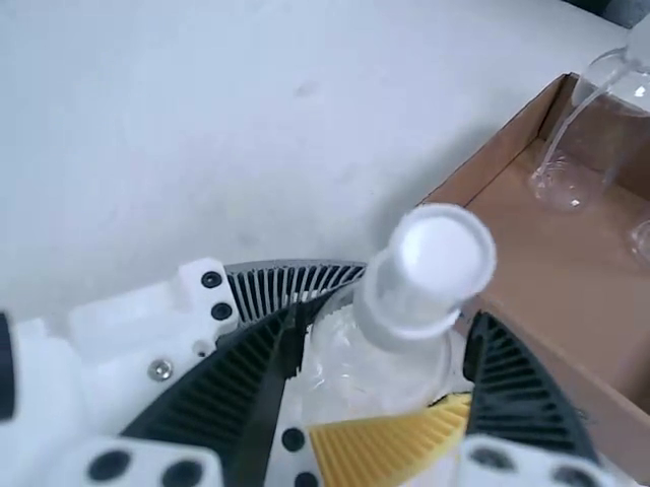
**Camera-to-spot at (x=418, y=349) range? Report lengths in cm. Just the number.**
12.0

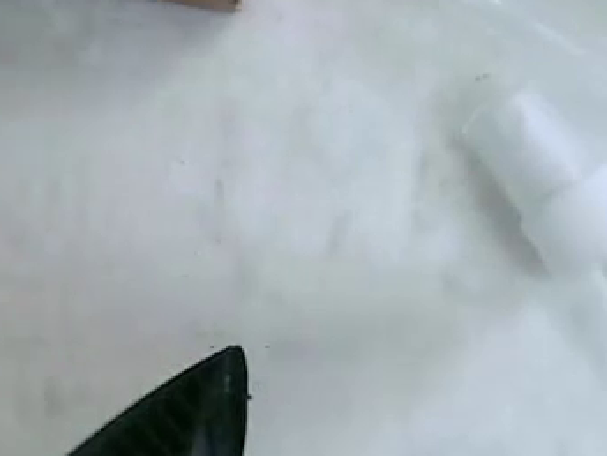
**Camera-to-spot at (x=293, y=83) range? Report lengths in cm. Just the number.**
19.1

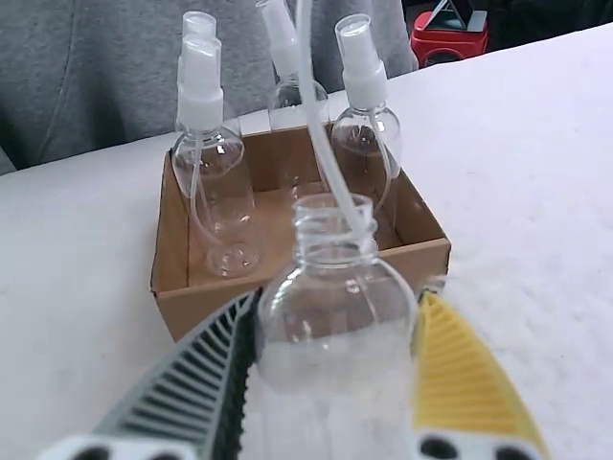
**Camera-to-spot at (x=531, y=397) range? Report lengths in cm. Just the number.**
20.7

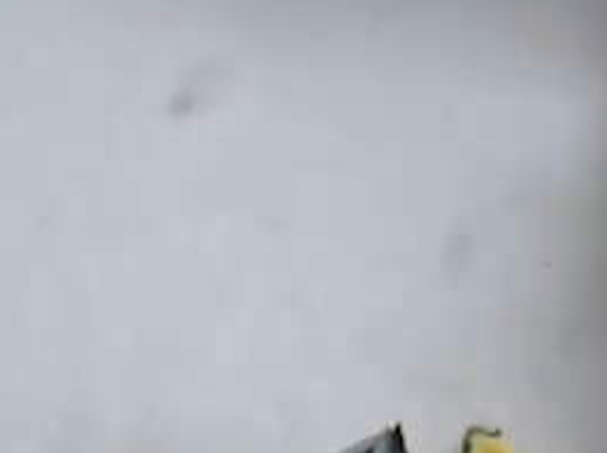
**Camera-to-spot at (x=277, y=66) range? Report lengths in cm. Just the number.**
37.1

